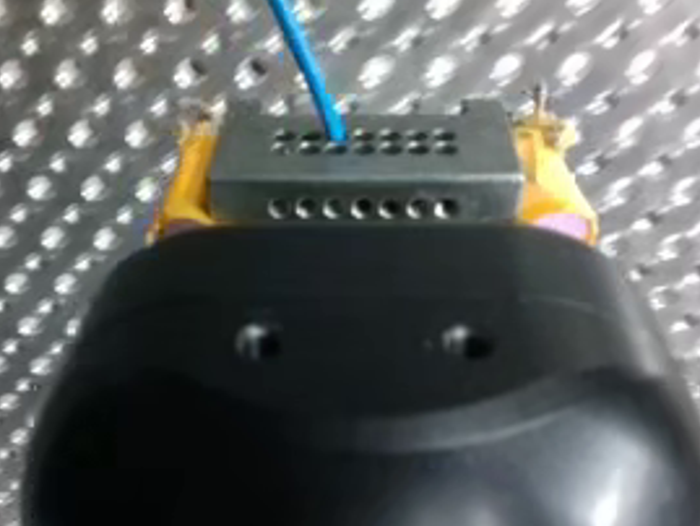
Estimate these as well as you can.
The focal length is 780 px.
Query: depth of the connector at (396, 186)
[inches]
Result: I'd say 5 in.
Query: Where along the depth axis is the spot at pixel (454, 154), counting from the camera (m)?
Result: The camera is 0.12 m from the spot at pixel (454, 154).
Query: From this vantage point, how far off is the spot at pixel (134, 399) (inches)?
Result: Its depth is about 3 in.
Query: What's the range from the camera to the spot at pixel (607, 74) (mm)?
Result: Depth: 242 mm.
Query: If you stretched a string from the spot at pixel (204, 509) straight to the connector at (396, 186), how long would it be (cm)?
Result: It comes to 6 cm.
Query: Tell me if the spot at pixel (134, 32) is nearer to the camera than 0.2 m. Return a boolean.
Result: false
